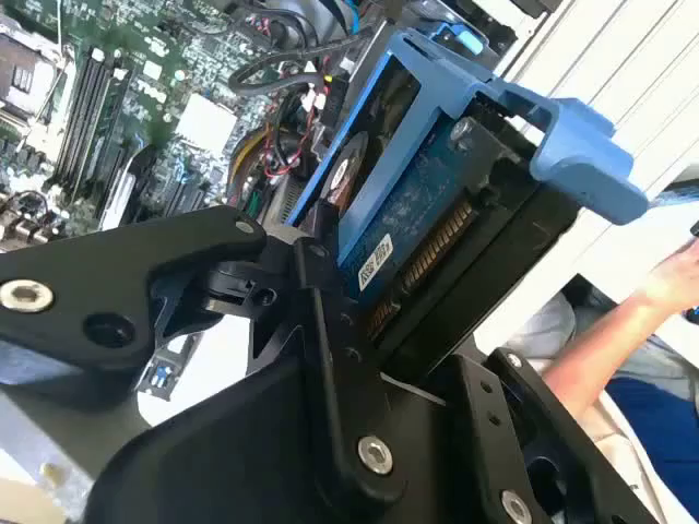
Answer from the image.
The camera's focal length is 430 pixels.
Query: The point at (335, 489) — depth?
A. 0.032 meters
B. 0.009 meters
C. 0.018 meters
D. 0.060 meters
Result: D
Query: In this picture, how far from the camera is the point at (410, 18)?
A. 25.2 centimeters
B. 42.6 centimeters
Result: A
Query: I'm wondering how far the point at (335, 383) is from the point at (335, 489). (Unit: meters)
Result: 0.017 meters
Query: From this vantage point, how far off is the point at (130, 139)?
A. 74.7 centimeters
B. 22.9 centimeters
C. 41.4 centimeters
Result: C
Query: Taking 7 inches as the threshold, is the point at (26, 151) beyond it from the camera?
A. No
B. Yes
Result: B
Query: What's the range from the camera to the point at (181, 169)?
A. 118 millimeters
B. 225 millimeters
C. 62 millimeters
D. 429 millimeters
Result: D
